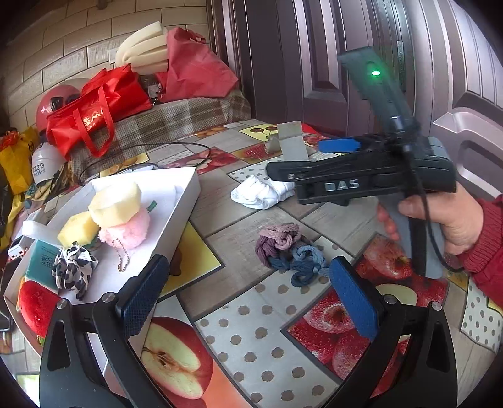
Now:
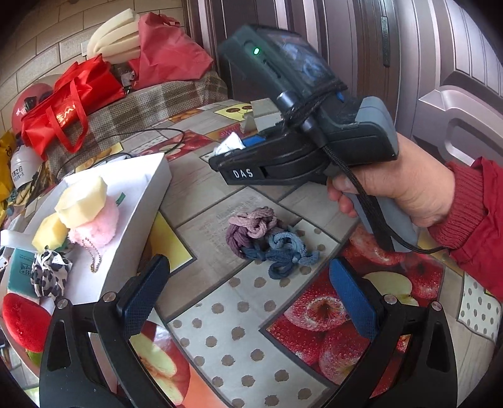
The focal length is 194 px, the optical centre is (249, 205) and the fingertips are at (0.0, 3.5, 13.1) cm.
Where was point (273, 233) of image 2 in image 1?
[297, 246]
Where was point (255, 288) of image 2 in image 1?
[278, 294]
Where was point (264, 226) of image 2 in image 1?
[290, 239]
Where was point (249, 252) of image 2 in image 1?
[275, 262]
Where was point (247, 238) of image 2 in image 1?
[274, 249]
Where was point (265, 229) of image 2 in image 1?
[291, 242]
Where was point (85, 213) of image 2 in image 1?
[120, 215]
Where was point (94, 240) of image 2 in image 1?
[125, 242]
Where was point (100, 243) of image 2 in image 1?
[130, 245]
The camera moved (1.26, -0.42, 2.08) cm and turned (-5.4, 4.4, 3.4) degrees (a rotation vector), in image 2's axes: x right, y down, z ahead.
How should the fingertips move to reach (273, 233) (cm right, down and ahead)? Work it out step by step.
Match in image 1: (297, 246)
Lens distortion: too large to triangulate
Estimated depth: about 15.8 cm
Right of the camera = (x - centre x) * depth / focal length = (273 - 249) * 15.8 / 194 = 2.0 cm
Down from the camera = (y - centre y) * depth / focal length = (233 - 205) * 15.8 / 194 = 2.3 cm
Offset = (right, down, depth) - fingertips = (2.0, 2.3, 15.8) - (0.0, 3.5, 13.1) = (2.0, -1.2, 2.7) cm
If I closed now, would that point be between the fingertips? no
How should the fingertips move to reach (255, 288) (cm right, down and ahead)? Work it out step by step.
Match in image 1: (278, 294)
Lens distortion: too large to triangulate
Estimated depth: about 14.1 cm
Right of the camera: about 0.5 cm
Down from the camera: about 6.5 cm
Offset = (right, down, depth) - fingertips = (0.5, 6.5, 14.1) - (0.0, 3.5, 13.1) = (0.5, 3.0, 1.0) cm
If I closed now, would that point be between the fingertips? no
